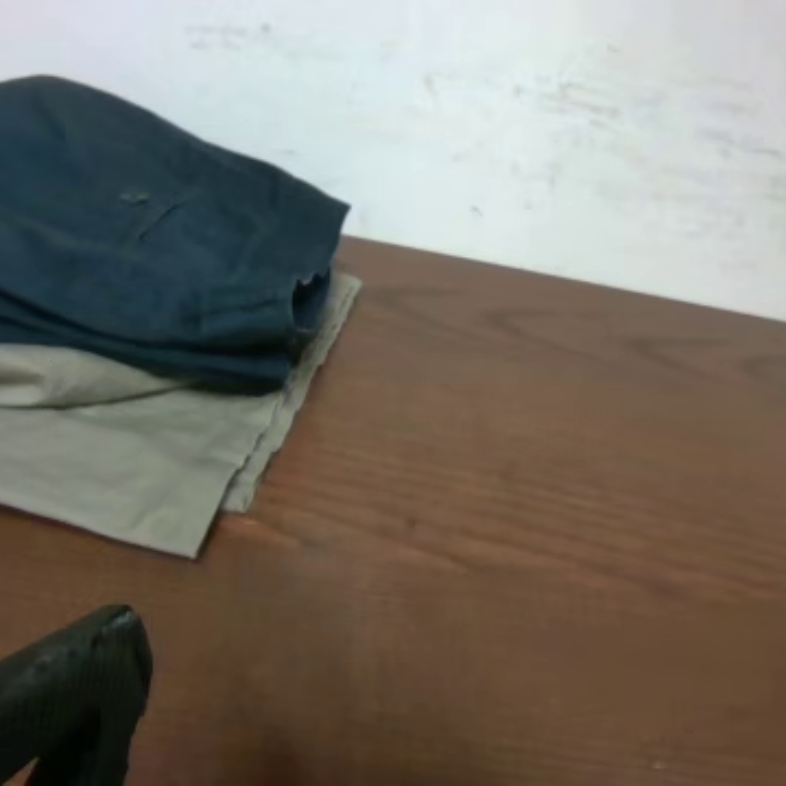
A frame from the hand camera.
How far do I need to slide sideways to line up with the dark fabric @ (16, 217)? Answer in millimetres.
About 221 mm to the left.

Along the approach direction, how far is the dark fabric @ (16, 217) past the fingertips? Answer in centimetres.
The dark fabric @ (16, 217) is 25.9 cm ahead.

